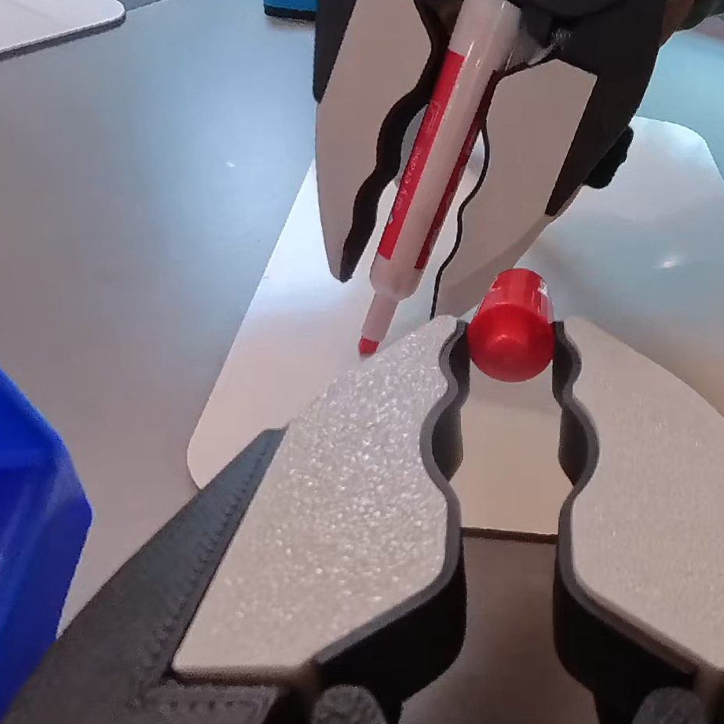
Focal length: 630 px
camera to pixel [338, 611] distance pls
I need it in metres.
It's 0.071 m away.

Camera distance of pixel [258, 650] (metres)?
About 0.069 m from the camera.

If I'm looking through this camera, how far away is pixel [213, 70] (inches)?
15.6 in.

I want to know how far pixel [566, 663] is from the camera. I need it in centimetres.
Roughly 7.4 cm from the viewpoint.

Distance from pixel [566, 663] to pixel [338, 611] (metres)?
Roughly 0.029 m.

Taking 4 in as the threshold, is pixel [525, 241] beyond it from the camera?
Yes

